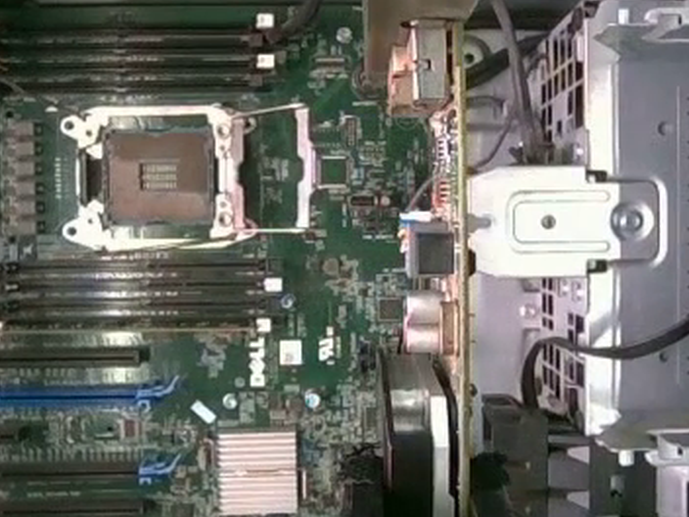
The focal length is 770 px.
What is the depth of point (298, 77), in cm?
41.0
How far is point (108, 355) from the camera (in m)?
0.407
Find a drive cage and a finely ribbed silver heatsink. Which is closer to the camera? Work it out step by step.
Drive cage: pixel (668, 224), depth ≈ 33.8 cm
Finely ribbed silver heatsink: pixel (253, 472), depth ≈ 41.0 cm
Comparison: 33.8 < 41.0
Answer: drive cage
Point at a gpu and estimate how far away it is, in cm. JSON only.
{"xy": [415, 457], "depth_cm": 13.6}
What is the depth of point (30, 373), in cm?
40.9
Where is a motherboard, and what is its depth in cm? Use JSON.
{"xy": [265, 302], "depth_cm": 41.1}
